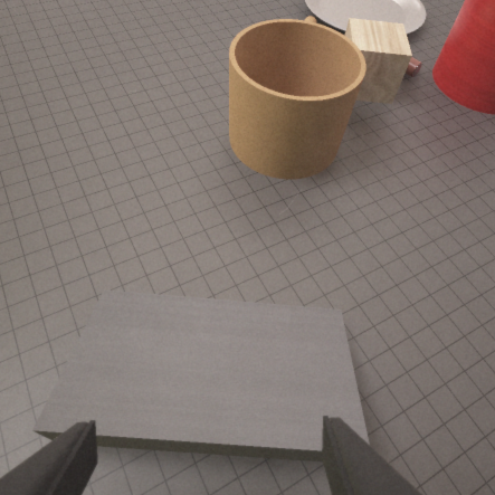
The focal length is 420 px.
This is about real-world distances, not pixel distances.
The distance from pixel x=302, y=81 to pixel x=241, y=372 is 23.1 cm.
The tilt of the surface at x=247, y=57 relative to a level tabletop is 89 degrees.
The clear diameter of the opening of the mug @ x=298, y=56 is 8.3 cm.
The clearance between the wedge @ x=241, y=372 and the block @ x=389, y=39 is 19.9 cm.
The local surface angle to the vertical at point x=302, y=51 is 1 degree.
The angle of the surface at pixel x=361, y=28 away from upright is 90 degrees.
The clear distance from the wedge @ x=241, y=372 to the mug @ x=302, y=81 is 10.0 cm.
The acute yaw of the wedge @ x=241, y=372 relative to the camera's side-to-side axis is 4 degrees.
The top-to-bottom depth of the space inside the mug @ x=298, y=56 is 6.7 cm.
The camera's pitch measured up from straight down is 33 degrees.
